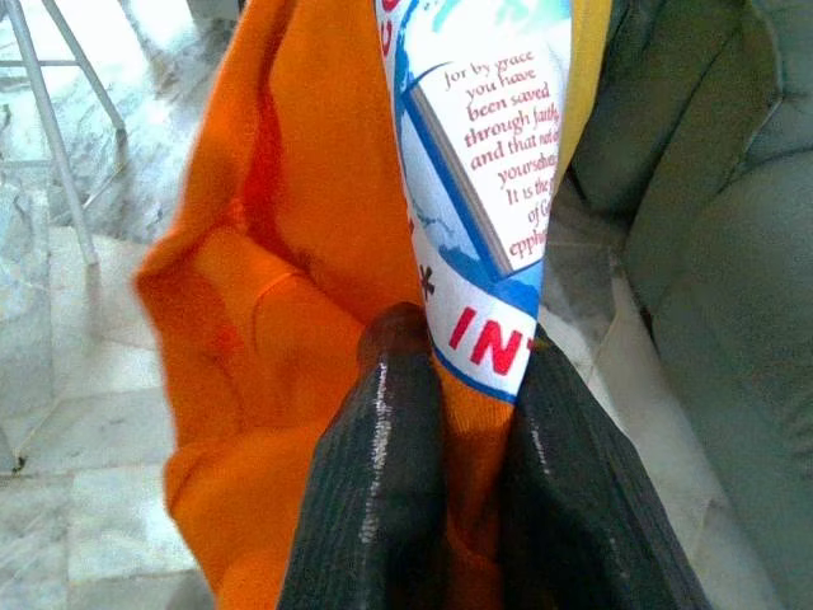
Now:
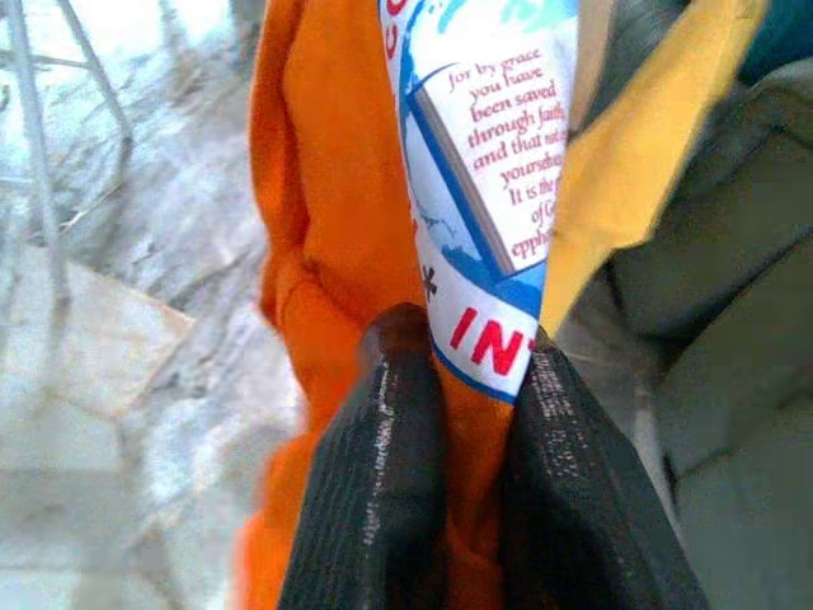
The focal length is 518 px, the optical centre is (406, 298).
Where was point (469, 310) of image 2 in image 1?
moved
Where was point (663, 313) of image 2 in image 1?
[614, 184]
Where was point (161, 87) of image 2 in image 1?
[142, 84]
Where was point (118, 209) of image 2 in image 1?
[125, 187]
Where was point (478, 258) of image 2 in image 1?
moved
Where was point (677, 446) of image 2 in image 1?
[645, 292]
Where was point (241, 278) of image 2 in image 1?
hidden
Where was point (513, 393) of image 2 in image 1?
on the gripper
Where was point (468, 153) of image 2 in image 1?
moved
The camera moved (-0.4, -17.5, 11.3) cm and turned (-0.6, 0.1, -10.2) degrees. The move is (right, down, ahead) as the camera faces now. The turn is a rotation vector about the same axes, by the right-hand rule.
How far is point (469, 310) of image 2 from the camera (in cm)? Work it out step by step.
In image 1: it moved, so can't triangulate
Depth by eye: about 6.2 cm
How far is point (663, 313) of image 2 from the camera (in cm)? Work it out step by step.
In image 1: (614, 184)
Lens distortion: small
Without the rotation = (614, 184) rotated by (0.6, -0.1, 10.2) degrees = (631, 217)
Shift in y = 217 - 313 = -96 px
Pixels from centre = 217 - 298 = -81 px
Depth = (focal length * move down - pixels from centre * move ahead) / shift = (518 * (-17.5) - (-81) * 11.3) / (-96) = (-9065 - (-915.3)) / (-96) = -8149.7 / (-96) = 84.9 cm
